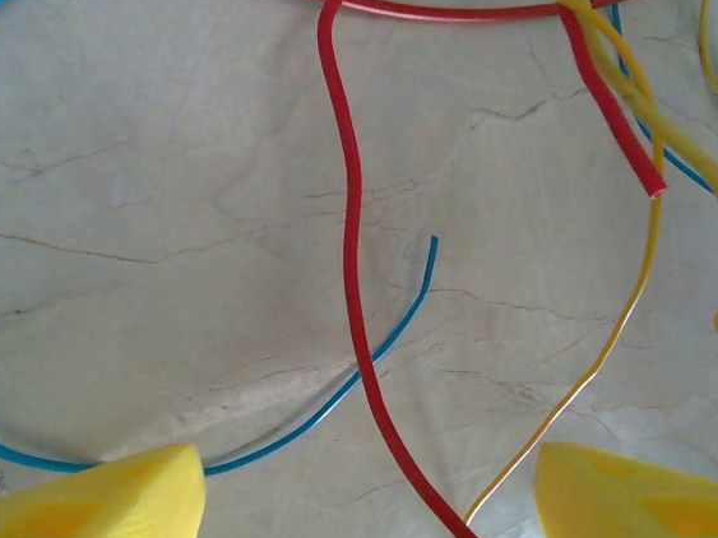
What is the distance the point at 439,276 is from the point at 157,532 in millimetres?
92

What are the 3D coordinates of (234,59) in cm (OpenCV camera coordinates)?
(-2.5, -4.3, 10.3)

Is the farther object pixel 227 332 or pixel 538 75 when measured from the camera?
pixel 538 75

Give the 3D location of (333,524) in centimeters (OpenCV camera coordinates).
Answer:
(-0.7, 7.0, 13.5)

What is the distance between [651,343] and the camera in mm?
202

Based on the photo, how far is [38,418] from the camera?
3.76 inches

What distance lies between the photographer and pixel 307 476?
0.13 m

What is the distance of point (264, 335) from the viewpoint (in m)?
0.12

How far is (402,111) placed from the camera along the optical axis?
4.90 inches

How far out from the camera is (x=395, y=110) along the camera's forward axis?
124 mm

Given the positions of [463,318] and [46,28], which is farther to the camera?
[463,318]

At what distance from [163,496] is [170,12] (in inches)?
3.39

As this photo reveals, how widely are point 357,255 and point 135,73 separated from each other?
6.1 cm

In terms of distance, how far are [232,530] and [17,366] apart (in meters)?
0.06

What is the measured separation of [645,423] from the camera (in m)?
0.21

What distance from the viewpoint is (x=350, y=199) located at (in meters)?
0.12

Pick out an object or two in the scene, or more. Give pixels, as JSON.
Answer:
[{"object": "blue cable", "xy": [338, 399]}, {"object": "red cable", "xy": [353, 228]}, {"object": "thin yellow cable", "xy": [602, 356]}]

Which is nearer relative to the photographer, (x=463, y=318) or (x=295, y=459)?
(x=295, y=459)
